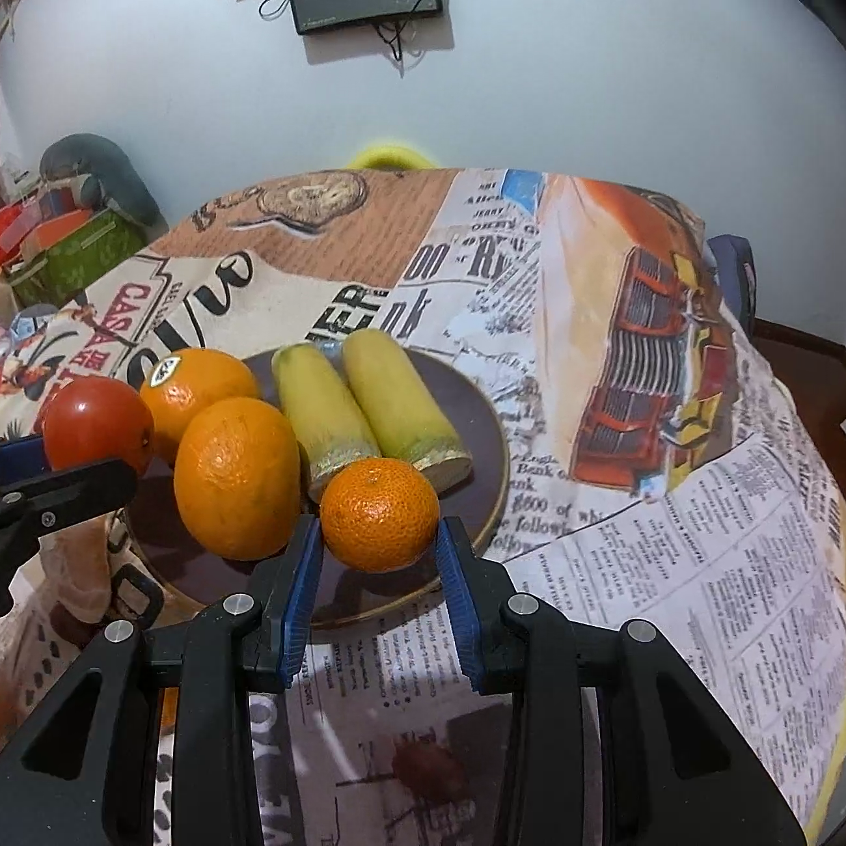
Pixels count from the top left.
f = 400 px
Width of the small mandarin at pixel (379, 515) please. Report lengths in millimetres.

about 35 mm

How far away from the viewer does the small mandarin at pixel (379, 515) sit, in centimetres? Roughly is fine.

about 11 cm

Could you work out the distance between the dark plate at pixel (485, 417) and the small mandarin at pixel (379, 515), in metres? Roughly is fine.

about 0.11 m

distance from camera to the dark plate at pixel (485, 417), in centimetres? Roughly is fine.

about 20 cm

